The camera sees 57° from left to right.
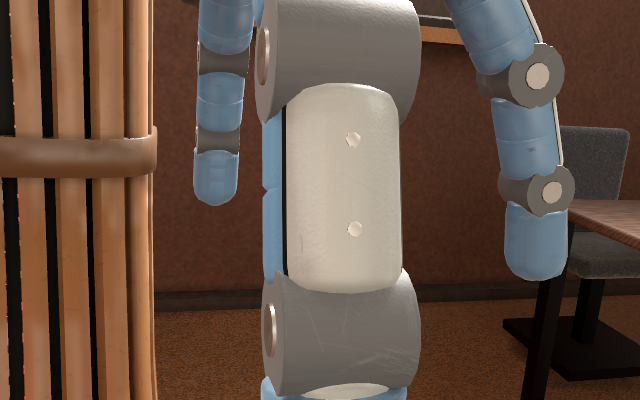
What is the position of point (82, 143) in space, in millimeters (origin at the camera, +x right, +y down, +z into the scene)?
(-280, -67, 699)

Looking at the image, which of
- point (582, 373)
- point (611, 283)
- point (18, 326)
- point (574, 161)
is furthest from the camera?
point (611, 283)

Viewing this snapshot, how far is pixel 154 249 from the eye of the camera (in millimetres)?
2631

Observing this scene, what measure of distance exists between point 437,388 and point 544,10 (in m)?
1.838

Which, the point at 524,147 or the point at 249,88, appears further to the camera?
the point at 249,88

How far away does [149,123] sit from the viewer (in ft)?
2.553

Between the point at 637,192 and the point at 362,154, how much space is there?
11.699 feet

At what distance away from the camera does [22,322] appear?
728mm

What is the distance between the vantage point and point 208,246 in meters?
2.689

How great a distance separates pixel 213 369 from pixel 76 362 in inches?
58.53

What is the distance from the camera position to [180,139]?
8.348ft

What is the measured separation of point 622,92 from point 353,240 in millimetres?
3379

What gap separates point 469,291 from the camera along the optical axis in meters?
2.987

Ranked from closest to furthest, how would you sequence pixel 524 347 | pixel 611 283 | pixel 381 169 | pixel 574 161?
pixel 381 169 → pixel 574 161 → pixel 524 347 → pixel 611 283

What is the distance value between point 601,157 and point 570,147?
0.508 ft

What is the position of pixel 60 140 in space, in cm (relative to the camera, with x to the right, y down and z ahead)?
(-30.3, -6.9, 69.0)

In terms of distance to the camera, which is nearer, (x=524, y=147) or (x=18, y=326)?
(x=524, y=147)

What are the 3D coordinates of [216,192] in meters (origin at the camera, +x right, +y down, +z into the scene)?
(-0.051, -0.004, 0.290)

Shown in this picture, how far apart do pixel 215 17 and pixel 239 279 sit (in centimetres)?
258.2

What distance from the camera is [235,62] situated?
0.261 meters

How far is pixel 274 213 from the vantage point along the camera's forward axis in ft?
0.282

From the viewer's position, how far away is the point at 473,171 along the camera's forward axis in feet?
9.616
